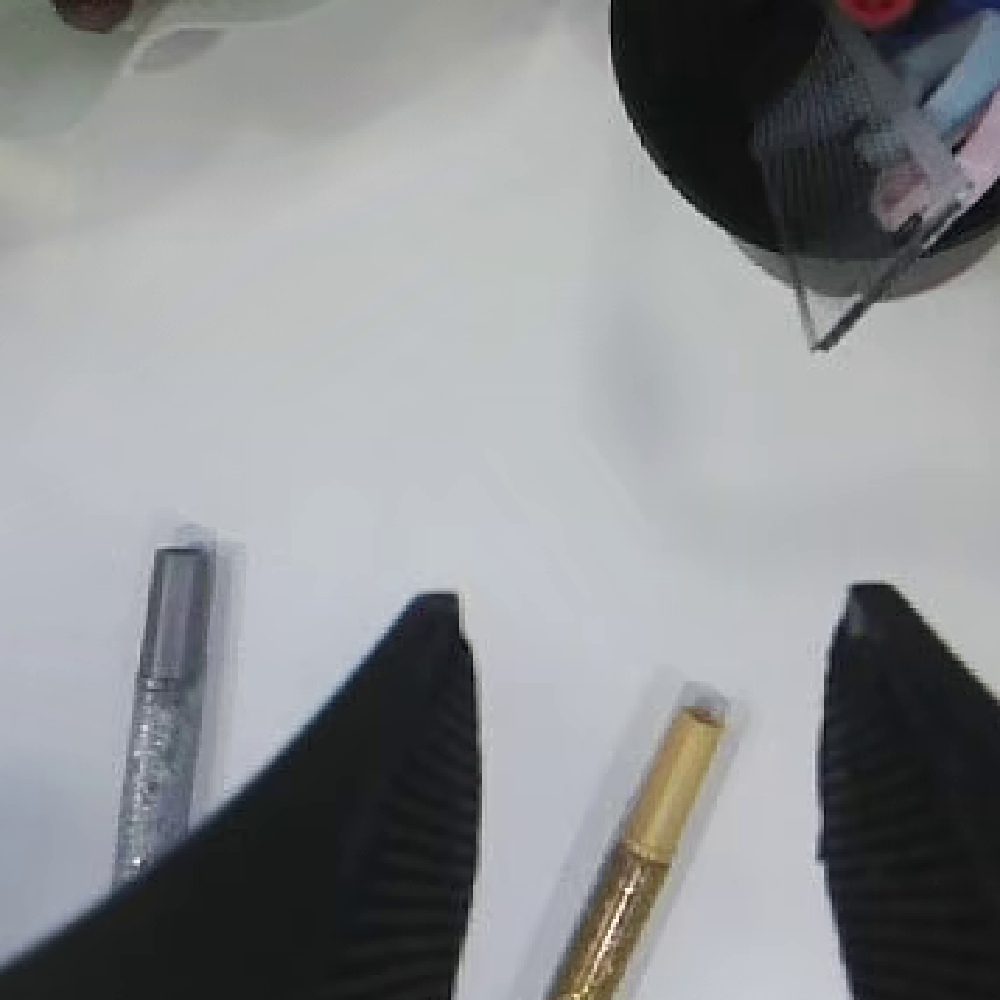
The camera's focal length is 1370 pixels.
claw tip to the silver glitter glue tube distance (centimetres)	24.5
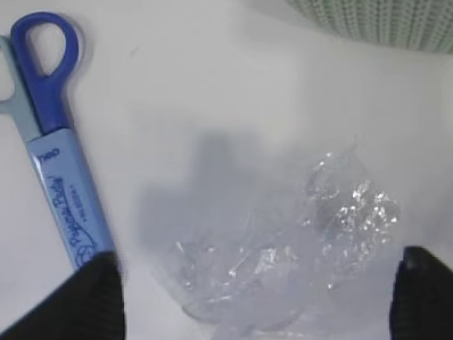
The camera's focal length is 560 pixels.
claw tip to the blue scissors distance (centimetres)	14.7
